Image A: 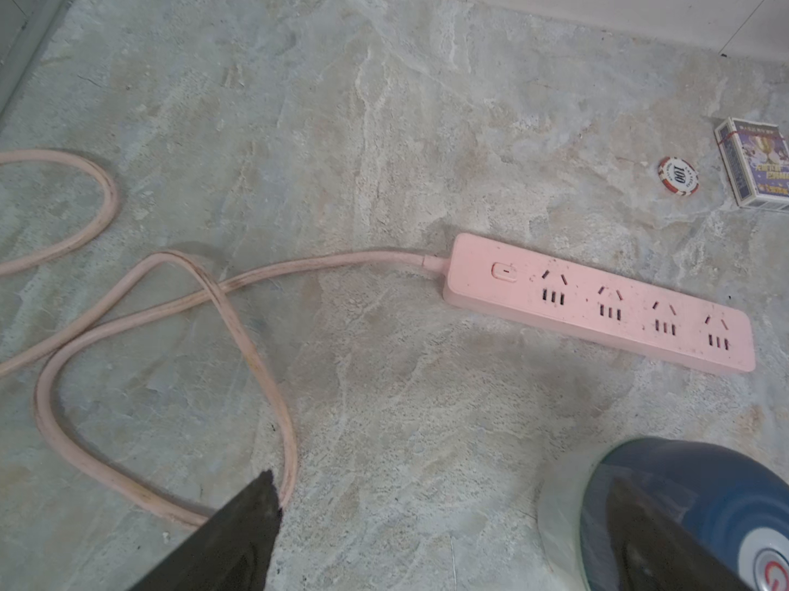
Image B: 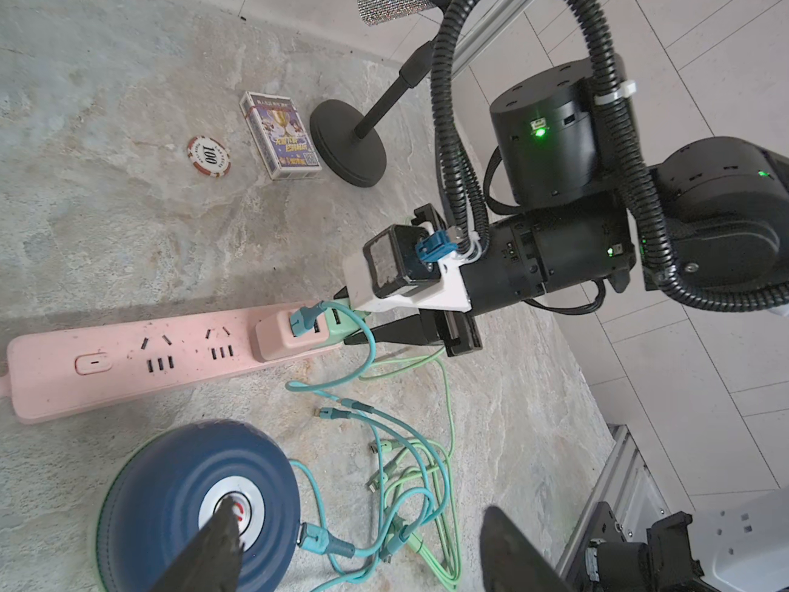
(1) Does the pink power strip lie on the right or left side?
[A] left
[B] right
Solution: [A] left
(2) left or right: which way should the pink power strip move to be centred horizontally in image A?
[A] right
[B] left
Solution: [B] left
